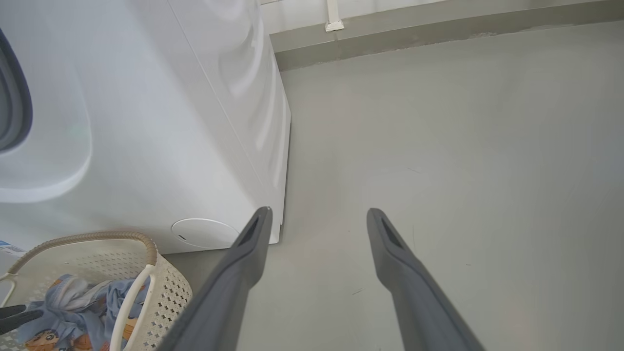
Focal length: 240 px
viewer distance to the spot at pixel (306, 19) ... 92.3 cm
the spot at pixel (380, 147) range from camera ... 53.9 cm
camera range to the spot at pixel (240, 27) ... 34.6 cm
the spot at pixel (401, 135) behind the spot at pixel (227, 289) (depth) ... 48.6 cm
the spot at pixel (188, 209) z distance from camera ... 33.3 cm
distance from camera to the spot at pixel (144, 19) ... 16.6 cm
